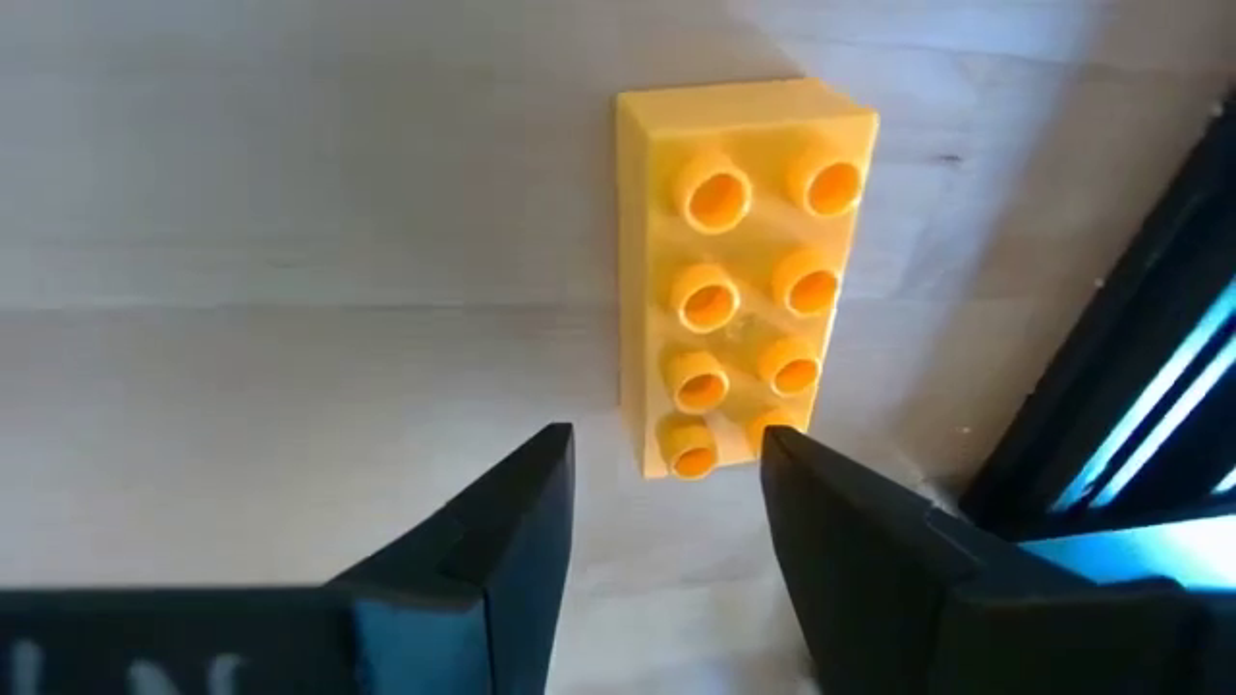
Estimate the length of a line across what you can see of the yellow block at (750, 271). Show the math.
Actual size ≈ 6.6 cm
Endpoints: (745, 83), (755, 458)
Size in pixels = √((755 - 745)² + (458 - 83)²) = 375 px
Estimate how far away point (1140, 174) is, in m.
0.13
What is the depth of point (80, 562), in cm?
12.7
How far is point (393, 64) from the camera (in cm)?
8.6
